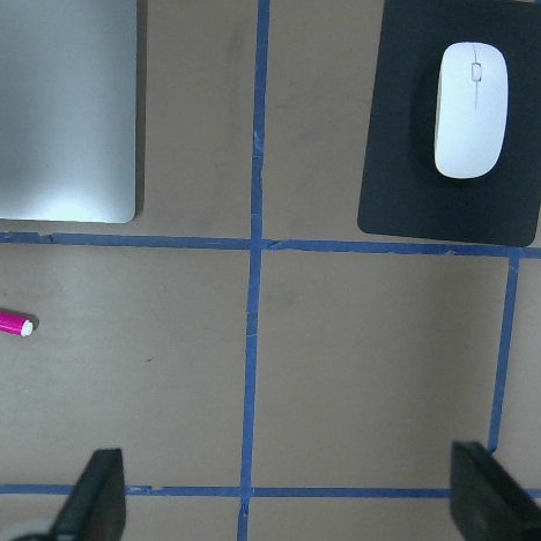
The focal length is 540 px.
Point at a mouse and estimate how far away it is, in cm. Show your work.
Pixel: (474, 78)
Edge pixels: (467, 178), (476, 42)
Span in pixels = √((476 − 467)² + (178 − 42)²) = 136 px
Physical span ≈ 11.2 cm
Depth = focal length × physical span / span in pixels = 540 × 11.2 / 136 = 44.5 cm
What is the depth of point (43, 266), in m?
0.477
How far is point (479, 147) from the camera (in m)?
0.454
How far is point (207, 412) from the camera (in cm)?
50.4
